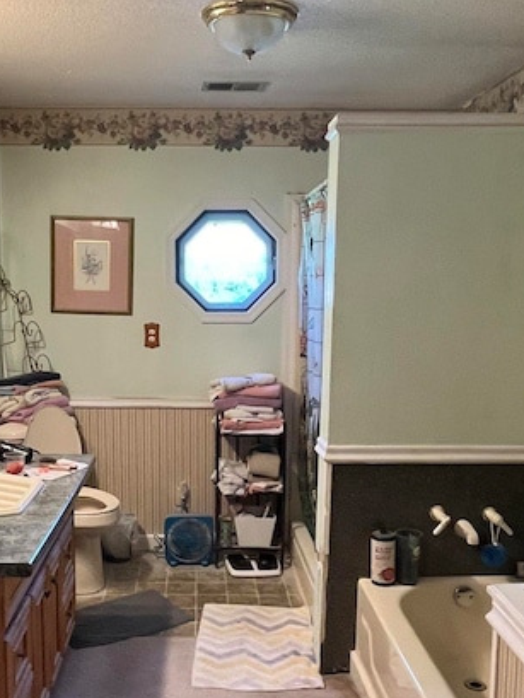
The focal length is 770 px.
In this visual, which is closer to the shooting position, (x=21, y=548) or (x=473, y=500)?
(x=21, y=548)

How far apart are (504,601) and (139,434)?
285cm

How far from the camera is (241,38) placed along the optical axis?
2.52 metres

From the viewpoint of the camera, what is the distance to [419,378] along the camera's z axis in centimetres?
287

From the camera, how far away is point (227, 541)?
3.97 metres

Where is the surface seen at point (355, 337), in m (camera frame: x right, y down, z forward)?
(0.33, -0.04, 2.82)

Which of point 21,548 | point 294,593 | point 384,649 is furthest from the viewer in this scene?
point 294,593

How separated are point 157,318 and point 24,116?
124 centimetres

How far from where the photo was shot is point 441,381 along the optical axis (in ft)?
9.43

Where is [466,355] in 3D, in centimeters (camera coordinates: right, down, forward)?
(74, 3, 287)

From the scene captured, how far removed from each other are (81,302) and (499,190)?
7.33 feet

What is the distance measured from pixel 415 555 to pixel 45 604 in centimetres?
133

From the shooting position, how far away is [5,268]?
13.3 ft

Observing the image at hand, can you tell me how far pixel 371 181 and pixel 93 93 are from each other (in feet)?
5.33

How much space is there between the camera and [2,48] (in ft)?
9.61

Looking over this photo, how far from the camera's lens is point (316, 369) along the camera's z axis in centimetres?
358

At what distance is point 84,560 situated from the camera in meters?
3.53

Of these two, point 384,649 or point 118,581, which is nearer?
point 384,649

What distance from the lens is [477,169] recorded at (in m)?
2.80

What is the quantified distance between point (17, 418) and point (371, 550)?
73.9 inches

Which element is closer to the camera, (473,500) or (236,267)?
(473,500)

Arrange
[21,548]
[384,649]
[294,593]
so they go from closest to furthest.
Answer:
[21,548], [384,649], [294,593]

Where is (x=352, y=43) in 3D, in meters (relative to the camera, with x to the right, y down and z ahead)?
(0.32, -1.11, 2.93)
